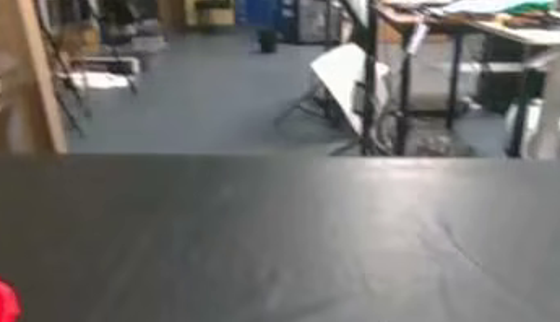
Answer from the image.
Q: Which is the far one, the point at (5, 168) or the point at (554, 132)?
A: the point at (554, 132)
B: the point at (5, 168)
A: A
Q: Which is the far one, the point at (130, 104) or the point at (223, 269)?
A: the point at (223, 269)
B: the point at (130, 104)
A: B
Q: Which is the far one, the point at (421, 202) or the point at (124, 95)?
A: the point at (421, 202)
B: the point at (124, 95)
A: B
